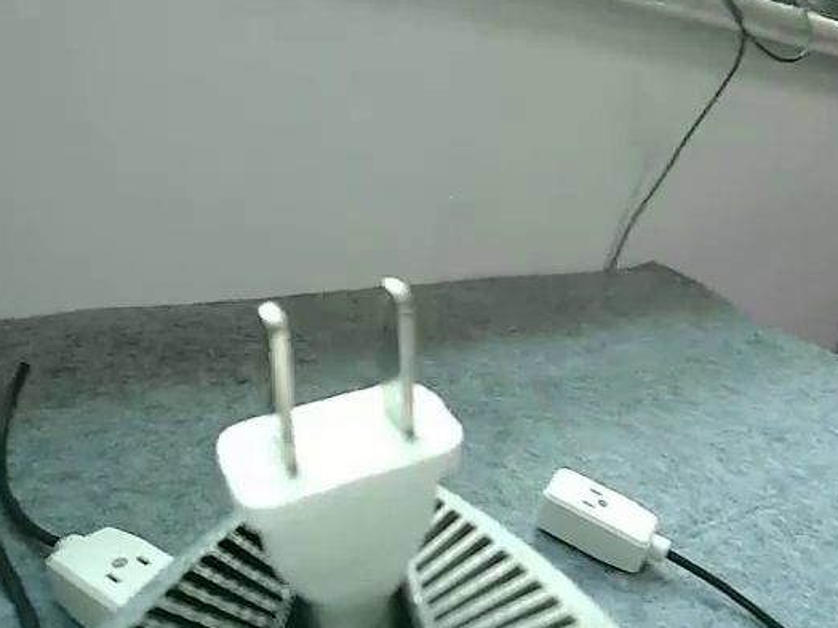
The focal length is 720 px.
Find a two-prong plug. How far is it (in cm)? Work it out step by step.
Position in the image: (331, 478)
Edge pixels: (247, 519), (461, 438)
Size in the image = √((461 − 247)² + (519 − 438)²) = 229 px
Real size ≈ 2.5 cm
Distance from the camera = focal length × real size / size in the image = 720 × 2.5 / 229 = 7.9 cm
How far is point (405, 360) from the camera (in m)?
0.08
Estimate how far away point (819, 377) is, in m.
0.63
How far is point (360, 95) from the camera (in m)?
0.48
